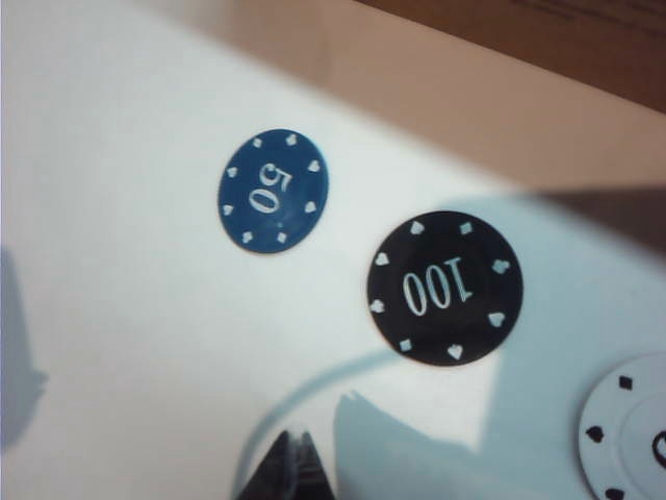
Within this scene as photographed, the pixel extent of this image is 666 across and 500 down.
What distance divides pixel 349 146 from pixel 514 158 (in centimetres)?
4.6

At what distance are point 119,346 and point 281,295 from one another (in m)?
0.067

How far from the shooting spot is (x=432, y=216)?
0.122 m

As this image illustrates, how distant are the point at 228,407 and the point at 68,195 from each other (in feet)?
0.364

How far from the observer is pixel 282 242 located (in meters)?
0.140

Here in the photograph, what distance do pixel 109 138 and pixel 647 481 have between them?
0.641 feet

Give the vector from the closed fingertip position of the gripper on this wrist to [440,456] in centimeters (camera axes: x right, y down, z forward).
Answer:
(3.3, 1.3, 1.9)

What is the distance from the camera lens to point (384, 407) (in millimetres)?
122

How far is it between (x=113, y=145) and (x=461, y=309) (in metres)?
0.143

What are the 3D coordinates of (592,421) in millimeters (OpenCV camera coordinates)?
(54, 37, 101)

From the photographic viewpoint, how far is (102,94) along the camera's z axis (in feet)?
0.617

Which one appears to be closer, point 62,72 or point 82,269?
point 82,269

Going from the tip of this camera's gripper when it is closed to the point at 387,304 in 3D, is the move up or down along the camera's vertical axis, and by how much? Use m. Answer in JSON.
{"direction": "up", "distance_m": 0.022}

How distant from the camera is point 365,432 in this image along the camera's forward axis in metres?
0.123

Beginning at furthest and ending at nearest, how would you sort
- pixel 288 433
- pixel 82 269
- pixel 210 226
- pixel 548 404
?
pixel 82 269 > pixel 210 226 > pixel 288 433 > pixel 548 404

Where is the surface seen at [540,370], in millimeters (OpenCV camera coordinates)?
(46, 28, 108)

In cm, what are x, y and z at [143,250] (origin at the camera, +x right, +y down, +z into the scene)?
(-6.9, 0.1, 16.6)

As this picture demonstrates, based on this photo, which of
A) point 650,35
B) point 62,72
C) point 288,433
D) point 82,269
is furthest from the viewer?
point 62,72

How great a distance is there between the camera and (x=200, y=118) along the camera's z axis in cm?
16.4

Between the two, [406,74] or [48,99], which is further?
[48,99]

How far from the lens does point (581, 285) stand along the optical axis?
0.350 ft

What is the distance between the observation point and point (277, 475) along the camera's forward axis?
0.082 meters

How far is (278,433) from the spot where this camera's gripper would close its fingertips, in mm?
42

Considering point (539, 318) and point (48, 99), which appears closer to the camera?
point (539, 318)

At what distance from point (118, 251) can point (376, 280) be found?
10.0cm

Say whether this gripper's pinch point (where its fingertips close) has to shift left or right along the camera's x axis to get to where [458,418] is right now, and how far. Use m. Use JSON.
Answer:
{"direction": "right", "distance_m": 0.038}

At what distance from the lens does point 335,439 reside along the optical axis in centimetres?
12.6
